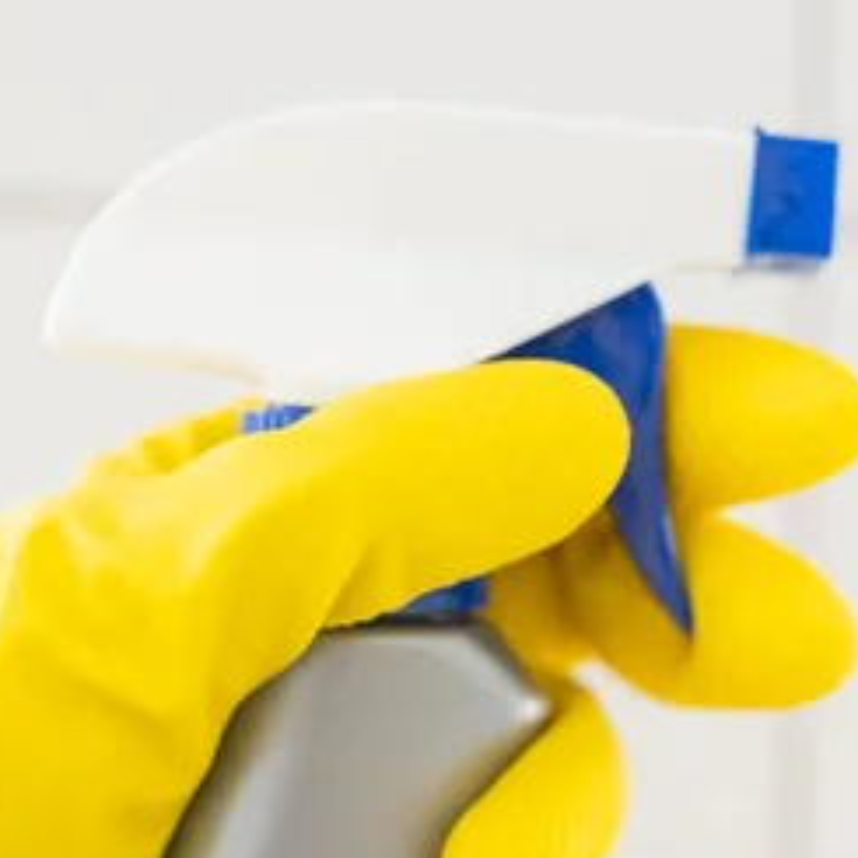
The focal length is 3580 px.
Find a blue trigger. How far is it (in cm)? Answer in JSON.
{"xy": [642, 481], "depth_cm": 54.3}
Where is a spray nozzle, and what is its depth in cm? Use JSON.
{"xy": [443, 260], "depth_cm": 52.5}
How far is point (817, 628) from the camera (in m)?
0.549
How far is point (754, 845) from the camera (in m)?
0.749
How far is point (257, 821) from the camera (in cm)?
51.8
